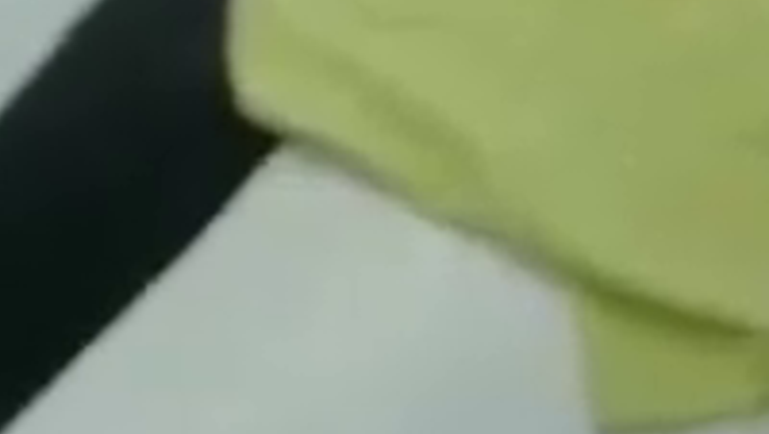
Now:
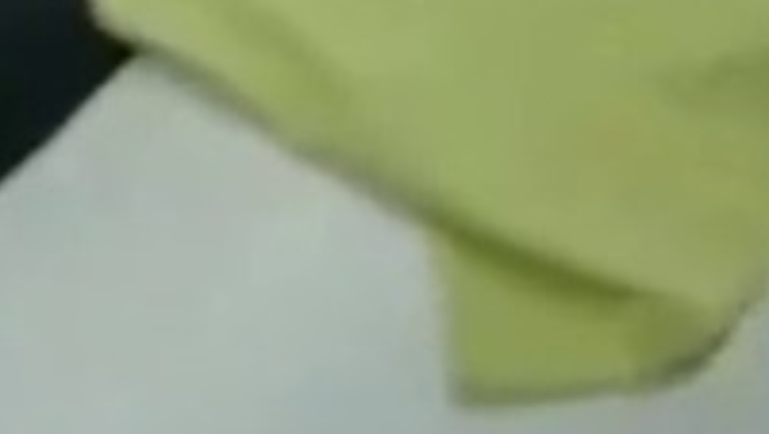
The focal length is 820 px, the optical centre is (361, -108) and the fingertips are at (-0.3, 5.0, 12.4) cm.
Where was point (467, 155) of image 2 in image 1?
[594, 217]
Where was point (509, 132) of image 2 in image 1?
[632, 193]
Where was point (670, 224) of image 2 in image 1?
out of view
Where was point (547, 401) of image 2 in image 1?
[674, 433]
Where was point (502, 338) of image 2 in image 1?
[636, 380]
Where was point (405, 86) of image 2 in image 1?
[534, 157]
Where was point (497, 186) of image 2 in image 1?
[623, 243]
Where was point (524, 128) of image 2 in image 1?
[645, 188]
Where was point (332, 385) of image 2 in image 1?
[483, 433]
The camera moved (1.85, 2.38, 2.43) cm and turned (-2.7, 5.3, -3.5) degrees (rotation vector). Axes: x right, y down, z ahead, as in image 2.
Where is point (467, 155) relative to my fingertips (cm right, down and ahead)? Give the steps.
Match in image 1: (594, 217)
Lens distortion: too large to triangulate
Estimated depth ≈ 28.1 cm
Right of the camera ≈ 3.8 cm
Down from the camera ≈ 9.4 cm
From the fingertips = (right, down, depth) - fingertips = (3.8, 9.4, 28.1) - (-0.3, 5.0, 12.4) = (4.1, 4.4, 15.7) cm
Between the fingers? no
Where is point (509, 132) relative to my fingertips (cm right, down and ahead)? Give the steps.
Match in image 1: (632, 193)
Lens distortion: too large to triangulate
Estimated depth ≈ 29.0 cm
Right of the camera ≈ 5.4 cm
Down from the camera ≈ 8.9 cm
From the fingertips = (right, down, depth) - fingertips = (5.4, 8.9, 29.0) - (-0.3, 5.0, 12.4) = (5.7, 3.9, 16.6) cm
Between the fingers? no
